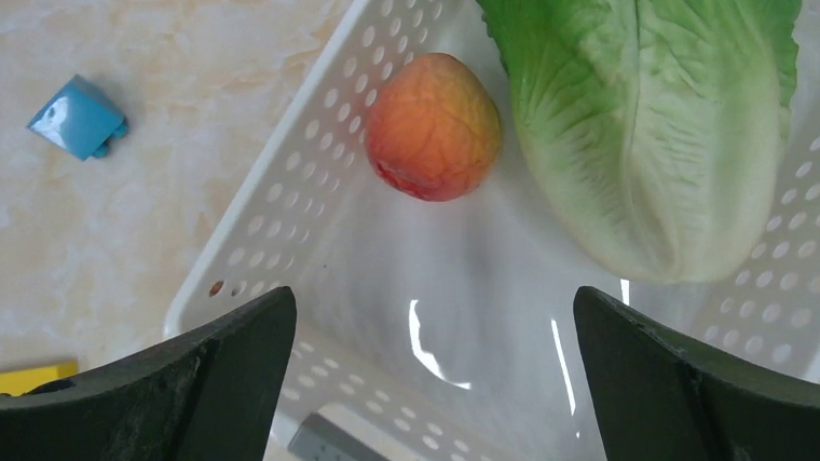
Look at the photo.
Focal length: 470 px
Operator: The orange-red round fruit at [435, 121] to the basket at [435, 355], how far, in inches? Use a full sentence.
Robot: The distance separating the orange-red round fruit at [435, 121] and the basket at [435, 355] is roughly 4.8 inches.
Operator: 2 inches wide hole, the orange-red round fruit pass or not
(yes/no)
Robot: No.
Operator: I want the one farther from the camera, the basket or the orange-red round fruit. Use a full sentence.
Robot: Of the basket and the orange-red round fruit, the one sitting further away is the basket.
